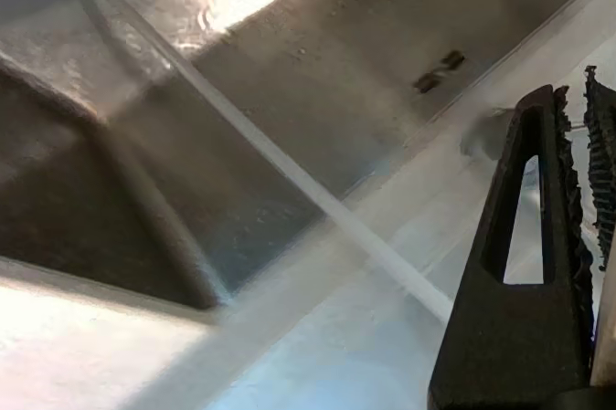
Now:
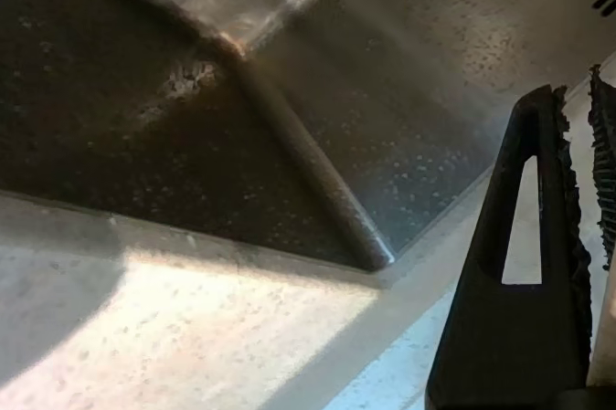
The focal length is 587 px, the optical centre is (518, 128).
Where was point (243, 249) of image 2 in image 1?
[71, 280]
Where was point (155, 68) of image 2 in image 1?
[3, 129]
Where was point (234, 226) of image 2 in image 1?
[65, 262]
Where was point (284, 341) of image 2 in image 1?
[111, 369]
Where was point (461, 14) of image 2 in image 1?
[303, 88]
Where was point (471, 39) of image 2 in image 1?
[310, 109]
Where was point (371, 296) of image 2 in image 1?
[204, 331]
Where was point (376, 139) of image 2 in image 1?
[220, 194]
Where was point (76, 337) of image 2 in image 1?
out of view
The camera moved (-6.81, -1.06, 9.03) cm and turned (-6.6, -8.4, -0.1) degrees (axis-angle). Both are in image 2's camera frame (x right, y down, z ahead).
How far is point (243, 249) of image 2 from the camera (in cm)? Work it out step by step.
Match in image 1: (71, 280)
Lens distortion: small
With the camera's turn undone = (71, 280) rotated by (6.6, 8.4, 0.1) degrees = (201, 199)
Shift in y = 199 − 249 = -50 px
Pixels from centre = 199 − 128 = 71 px
Depth = (focal length × move down − pixels from centre × move ahead) / shift = (587 × (-1.06) − 71 × 9.03) / (-50) = (-622.22 − 641.13) / (-50) = -1263.35 / (-50) = 25.3 cm
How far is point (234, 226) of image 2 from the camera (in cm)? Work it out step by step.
Match in image 1: (65, 262)
Lens distortion: small
With the camera's turn undone = (65, 262) rotated by (6.6, 8.4, 0.1) degrees = (195, 183)
Shift in y = 183 − 226 = -43 px
Pixels from centre = 183 − 128 = 55 px
Depth = (focal length × move down − pixels from centre × move ahead) / shift = (587 × (-1.06) − 55 × 9.03) / (-43) = (-622.22 − 496.65) / (-43) = -1118.87 / (-43) = 26.0 cm
